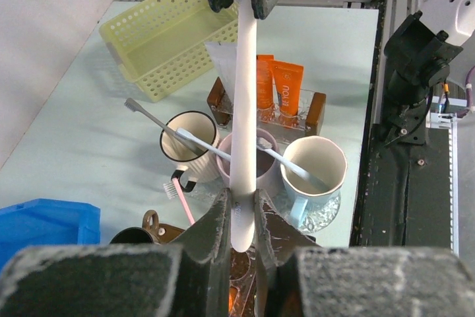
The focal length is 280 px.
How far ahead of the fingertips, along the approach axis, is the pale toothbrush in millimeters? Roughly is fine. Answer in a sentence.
The fingertips would come level with the pale toothbrush after a forward move of 22 mm.
